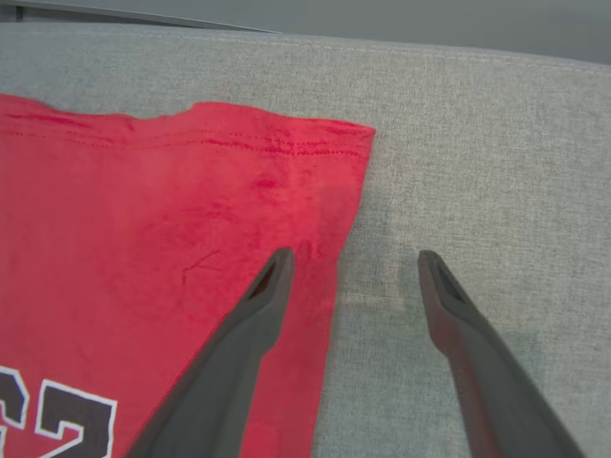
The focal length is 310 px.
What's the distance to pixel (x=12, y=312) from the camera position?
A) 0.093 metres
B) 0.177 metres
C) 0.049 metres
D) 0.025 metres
B

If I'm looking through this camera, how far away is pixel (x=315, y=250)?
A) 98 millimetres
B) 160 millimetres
B

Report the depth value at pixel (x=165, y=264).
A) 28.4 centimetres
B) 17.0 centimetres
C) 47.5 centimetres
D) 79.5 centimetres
B

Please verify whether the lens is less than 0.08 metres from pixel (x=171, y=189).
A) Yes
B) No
B

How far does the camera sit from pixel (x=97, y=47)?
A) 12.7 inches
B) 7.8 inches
B

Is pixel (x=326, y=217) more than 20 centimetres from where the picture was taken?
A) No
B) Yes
A

